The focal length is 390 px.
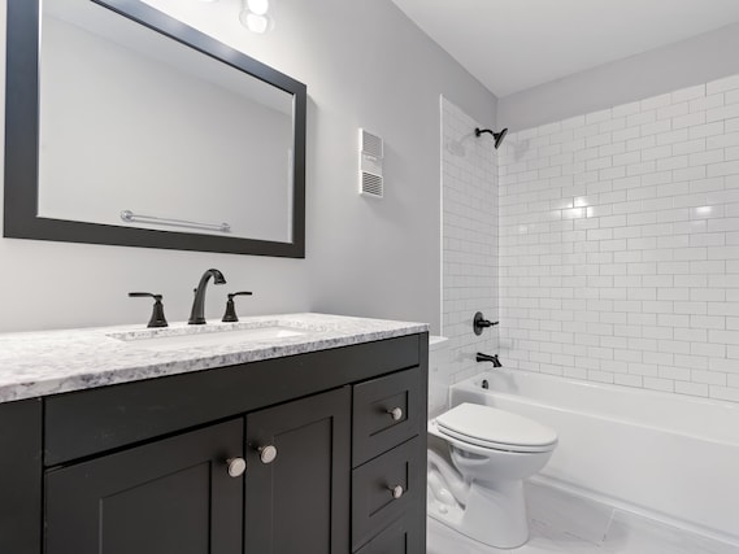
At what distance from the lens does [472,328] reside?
2.71 meters

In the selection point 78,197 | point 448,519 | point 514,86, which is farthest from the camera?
point 514,86

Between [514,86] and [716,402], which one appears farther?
[514,86]

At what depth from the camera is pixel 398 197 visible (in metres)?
2.10

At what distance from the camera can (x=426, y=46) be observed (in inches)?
91.3

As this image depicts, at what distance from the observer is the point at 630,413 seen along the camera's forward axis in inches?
93.8

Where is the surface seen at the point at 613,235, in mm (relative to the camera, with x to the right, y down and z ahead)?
(1651, -281, 2550)

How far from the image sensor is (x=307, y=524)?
34.1 inches

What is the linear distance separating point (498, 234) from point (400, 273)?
1343 millimetres

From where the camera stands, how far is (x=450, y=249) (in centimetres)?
249

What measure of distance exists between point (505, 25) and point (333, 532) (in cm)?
259

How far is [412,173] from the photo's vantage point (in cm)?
219

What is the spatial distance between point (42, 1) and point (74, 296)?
75 centimetres

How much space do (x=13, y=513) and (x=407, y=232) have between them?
1.85m

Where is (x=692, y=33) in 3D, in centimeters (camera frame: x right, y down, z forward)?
(195, -147, 226)

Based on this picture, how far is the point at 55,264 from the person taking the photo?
1041mm

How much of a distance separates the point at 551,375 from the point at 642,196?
1.36 metres

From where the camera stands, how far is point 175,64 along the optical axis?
127 centimetres

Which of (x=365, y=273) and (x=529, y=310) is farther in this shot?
(x=529, y=310)

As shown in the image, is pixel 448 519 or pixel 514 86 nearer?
pixel 448 519

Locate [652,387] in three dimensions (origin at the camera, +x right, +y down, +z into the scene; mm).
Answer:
(1806, 703, 2396)

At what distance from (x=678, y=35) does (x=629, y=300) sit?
164 centimetres

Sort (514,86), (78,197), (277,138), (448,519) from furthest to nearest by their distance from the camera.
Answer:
(514,86) → (448,519) → (277,138) → (78,197)
